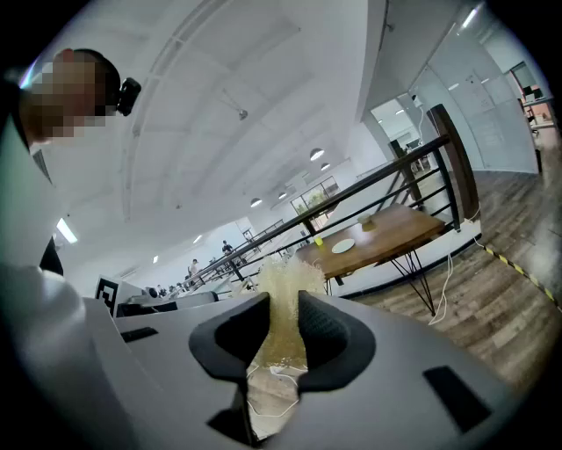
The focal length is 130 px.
> camera to the scrubber at (283, 277) distance pls
Use cm. Digits only.
11
> distance the spot at pixel (261, 109) and the scrubber at (283, 277)
Use cm. Digits only.
403
> depth from camera for the spot at pixel (365, 134)
Use cm. Digits only.
293
> Give me the range from the camera to the spot at pixel (289, 294). Use cm. Digits only.
11
> Tell me the depth offset from the spot at pixel (219, 315) to the spot at pixel (261, 109). Use cm. Digits only.
264
> What is the depth value of the spot at pixel (340, 211)? Use cm. Digits only.
259
